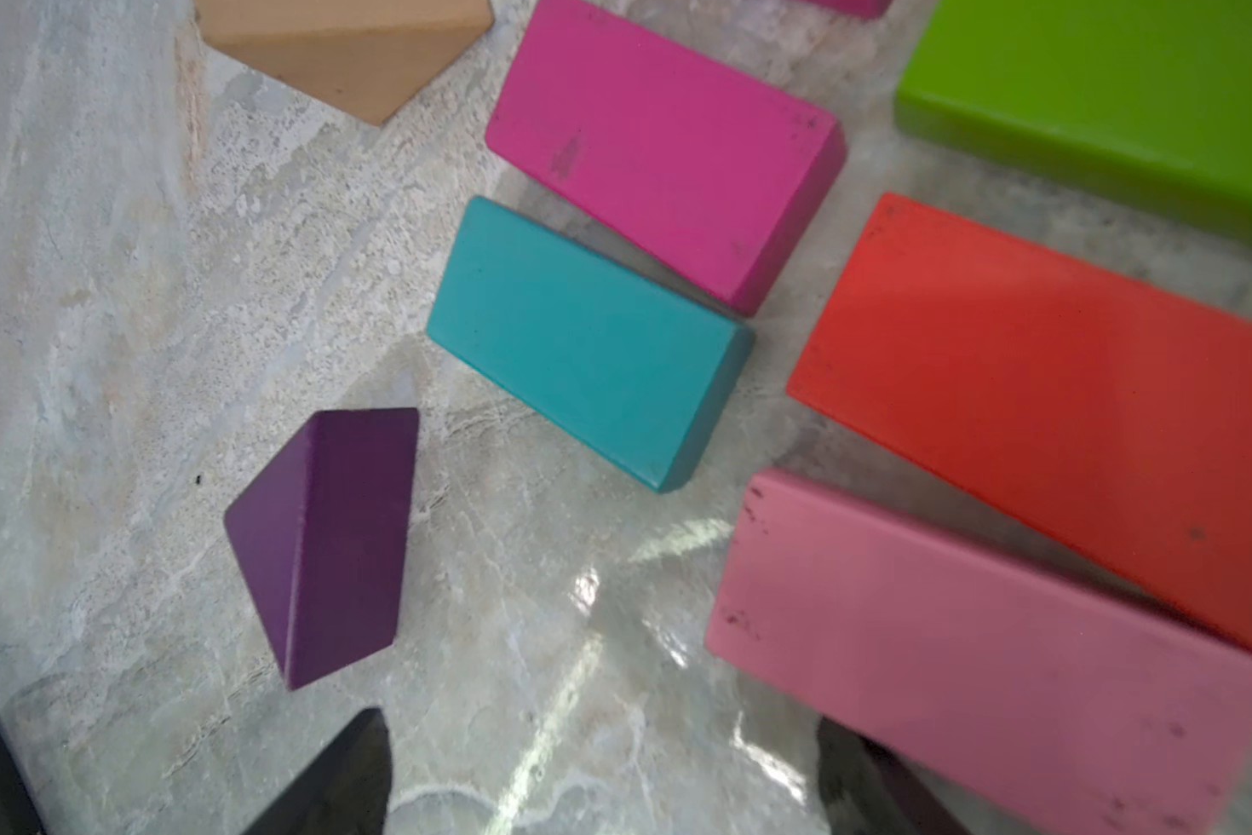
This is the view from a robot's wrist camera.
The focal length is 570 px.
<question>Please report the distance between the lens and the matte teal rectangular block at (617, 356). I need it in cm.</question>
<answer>10.0cm</answer>
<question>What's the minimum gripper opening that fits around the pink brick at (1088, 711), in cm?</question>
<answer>3.0cm</answer>
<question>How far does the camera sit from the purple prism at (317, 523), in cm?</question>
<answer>12.2cm</answer>
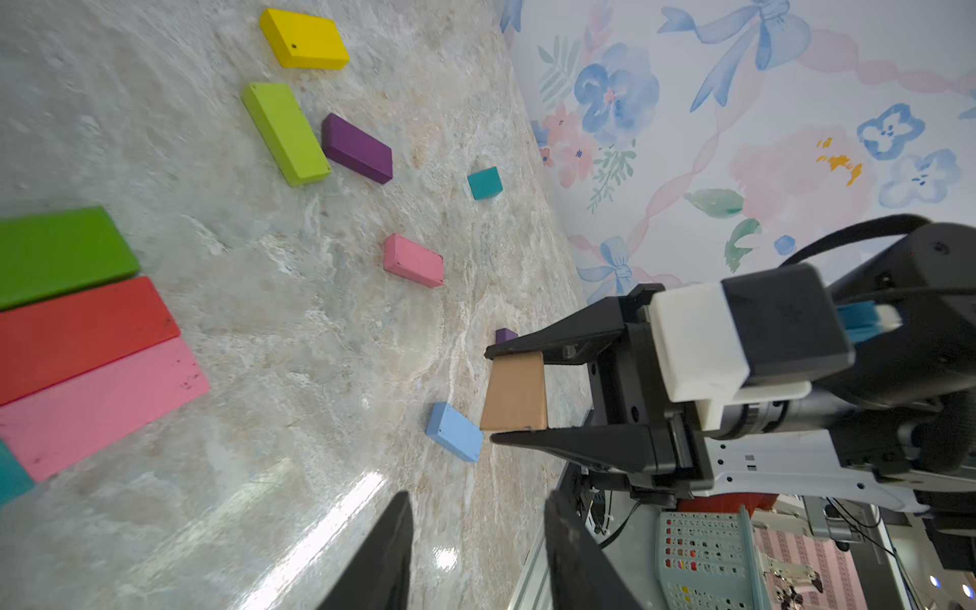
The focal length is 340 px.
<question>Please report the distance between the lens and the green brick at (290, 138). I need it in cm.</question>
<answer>23.3cm</answer>
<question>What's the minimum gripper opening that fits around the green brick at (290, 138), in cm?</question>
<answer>3.1cm</answer>
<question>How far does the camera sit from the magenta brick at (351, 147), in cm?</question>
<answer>27.4cm</answer>
